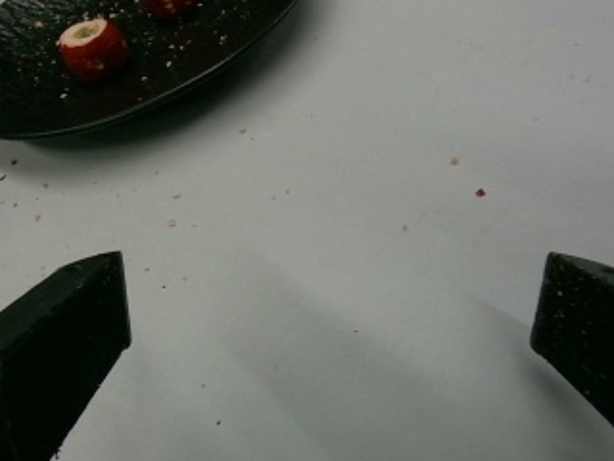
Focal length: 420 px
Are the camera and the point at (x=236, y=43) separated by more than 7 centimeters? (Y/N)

Y.

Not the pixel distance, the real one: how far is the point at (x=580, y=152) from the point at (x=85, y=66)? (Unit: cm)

21 centimeters or so.

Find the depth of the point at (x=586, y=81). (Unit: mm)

Estimated at 151 millimeters.

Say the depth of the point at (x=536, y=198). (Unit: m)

Estimated at 0.13 meters.

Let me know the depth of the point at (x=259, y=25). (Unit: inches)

That's 7 inches.

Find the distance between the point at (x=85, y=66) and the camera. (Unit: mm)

About 194 millimeters.

